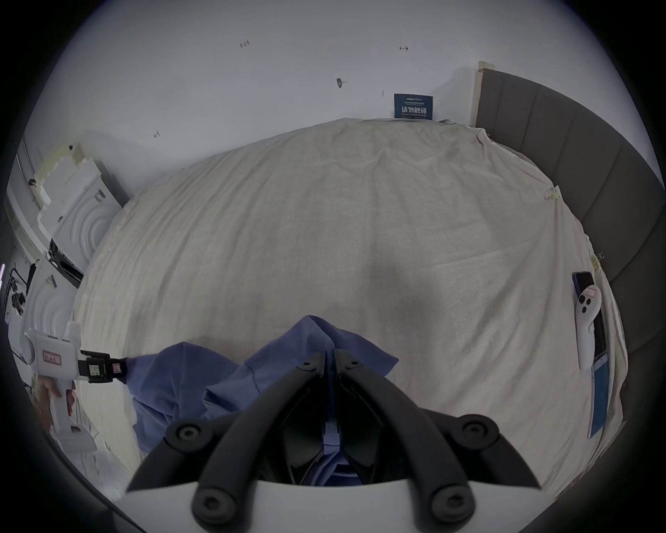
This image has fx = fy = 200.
Looking at this photo, would you say pixel (188, 244) is nearer to the camera than pixel (298, 311)?
Answer:
No.
How far does the camera sit from pixel (222, 213) (cm)? Round it.
Answer:
~39 centimeters.
Estimate, in the real 3D scene, the distance from pixel (483, 253) to pixel (298, 311). Give it in cm. Round it.
Answer:
~28 centimeters.
Estimate the camera's range to pixel (483, 253). Give it in cm. Round it.
Answer:
~24 centimeters.
the depth at pixel (404, 107) (cm)? Round it.
Answer:
~63 centimeters.
If you measured from the camera, would pixel (244, 109) or pixel (331, 296) be closer?
Answer:
Pixel (331, 296).
Between pixel (404, 107) and pixel (244, 109), how far is it (cm)? Round it.
Answer:
~69 centimeters.
